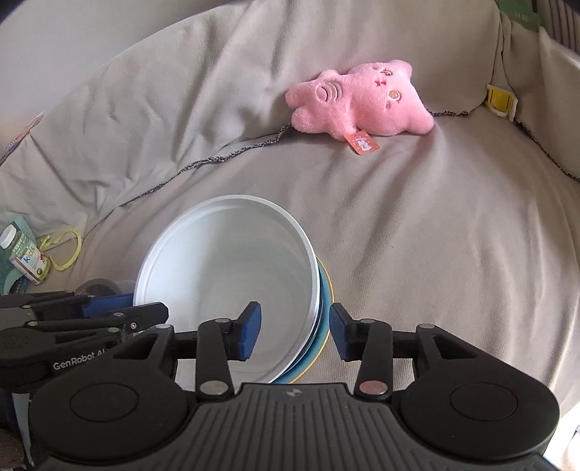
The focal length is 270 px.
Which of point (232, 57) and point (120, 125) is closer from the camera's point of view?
point (232, 57)

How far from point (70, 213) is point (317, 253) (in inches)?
26.05

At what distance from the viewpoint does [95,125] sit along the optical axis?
0.391 meters

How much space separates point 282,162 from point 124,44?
0.565 m

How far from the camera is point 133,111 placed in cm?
39.7

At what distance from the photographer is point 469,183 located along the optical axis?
0.318 m

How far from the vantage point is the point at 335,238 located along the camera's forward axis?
1.033 feet

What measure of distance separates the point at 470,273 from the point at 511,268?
0.061 meters

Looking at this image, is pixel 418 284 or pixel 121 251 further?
pixel 121 251

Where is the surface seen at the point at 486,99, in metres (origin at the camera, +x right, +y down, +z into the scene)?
(0.443, -0.334, 0.434)

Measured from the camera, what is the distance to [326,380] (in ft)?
0.758

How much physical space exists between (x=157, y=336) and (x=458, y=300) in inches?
10.72

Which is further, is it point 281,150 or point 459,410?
point 281,150

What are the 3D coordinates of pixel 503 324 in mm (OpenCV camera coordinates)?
(220, 83, 211)

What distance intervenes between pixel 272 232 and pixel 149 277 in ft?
0.329

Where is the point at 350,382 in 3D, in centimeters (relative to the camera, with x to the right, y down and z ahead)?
(5.3, 12.8, 22.4)

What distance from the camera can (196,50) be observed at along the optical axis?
13.82 inches

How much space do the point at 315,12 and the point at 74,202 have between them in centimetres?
69.1

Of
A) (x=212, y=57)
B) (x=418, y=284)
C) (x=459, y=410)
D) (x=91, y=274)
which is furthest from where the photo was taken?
(x=91, y=274)

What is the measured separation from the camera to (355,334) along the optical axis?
9.6 centimetres

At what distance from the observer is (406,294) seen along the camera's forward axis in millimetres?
258

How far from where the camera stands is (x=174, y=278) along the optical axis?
189 millimetres

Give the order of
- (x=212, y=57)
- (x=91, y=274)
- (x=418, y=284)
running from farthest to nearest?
(x=91, y=274)
(x=212, y=57)
(x=418, y=284)
